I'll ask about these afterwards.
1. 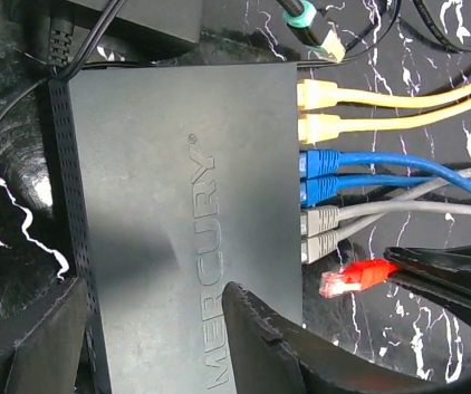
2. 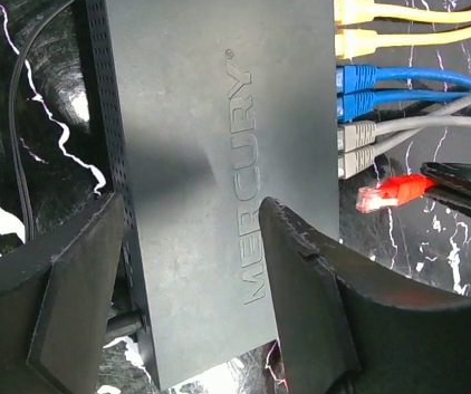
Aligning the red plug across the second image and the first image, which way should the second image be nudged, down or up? Down.
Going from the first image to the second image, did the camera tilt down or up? Down.
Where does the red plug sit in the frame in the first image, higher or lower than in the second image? Lower.
